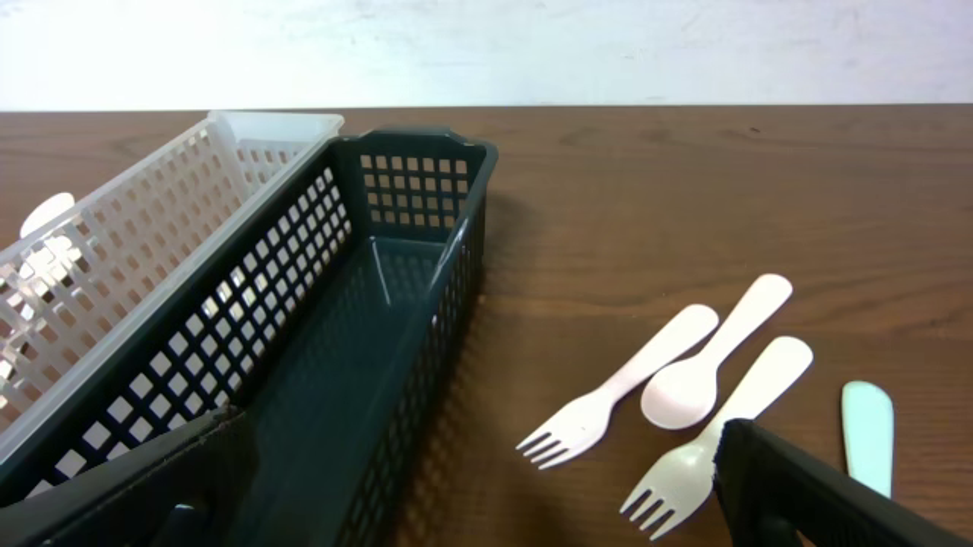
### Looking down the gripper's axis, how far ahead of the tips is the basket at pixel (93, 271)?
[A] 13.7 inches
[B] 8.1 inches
B

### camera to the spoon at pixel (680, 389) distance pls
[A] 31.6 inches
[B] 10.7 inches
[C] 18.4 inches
B

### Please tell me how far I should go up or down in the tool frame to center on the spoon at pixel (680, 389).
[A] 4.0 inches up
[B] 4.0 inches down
B

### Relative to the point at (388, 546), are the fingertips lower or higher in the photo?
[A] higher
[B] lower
A

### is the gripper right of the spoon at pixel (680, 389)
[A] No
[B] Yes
A

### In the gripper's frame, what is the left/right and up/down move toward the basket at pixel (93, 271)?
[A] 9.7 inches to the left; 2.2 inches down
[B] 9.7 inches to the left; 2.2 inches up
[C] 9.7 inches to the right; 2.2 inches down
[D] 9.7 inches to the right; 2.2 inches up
A

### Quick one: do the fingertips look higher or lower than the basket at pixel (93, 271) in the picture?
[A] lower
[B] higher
A

